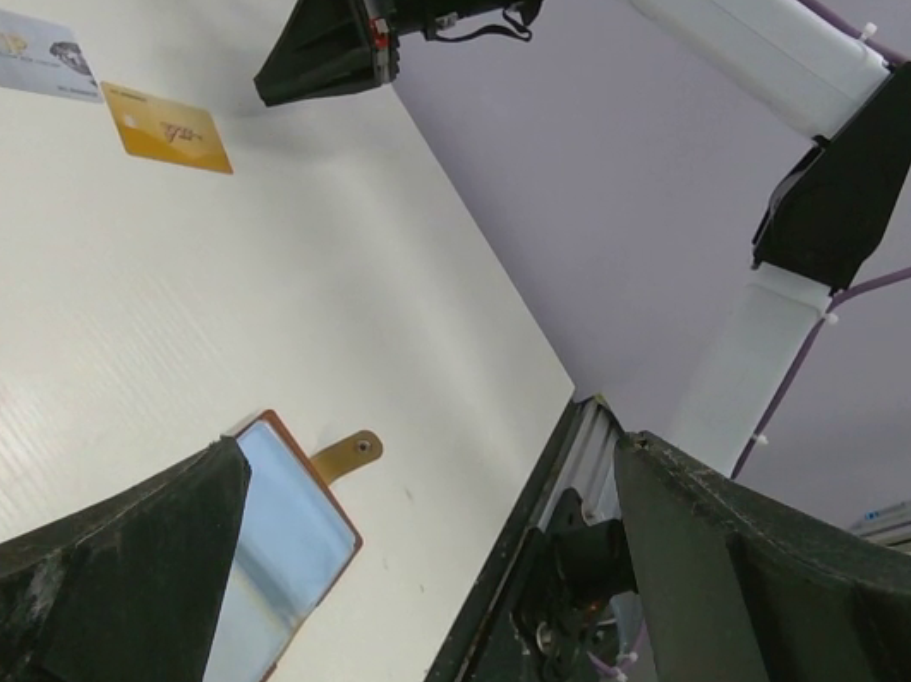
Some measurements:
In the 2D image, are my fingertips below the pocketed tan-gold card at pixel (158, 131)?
yes

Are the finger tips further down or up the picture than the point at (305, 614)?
up

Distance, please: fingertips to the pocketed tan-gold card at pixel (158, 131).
15.3 inches

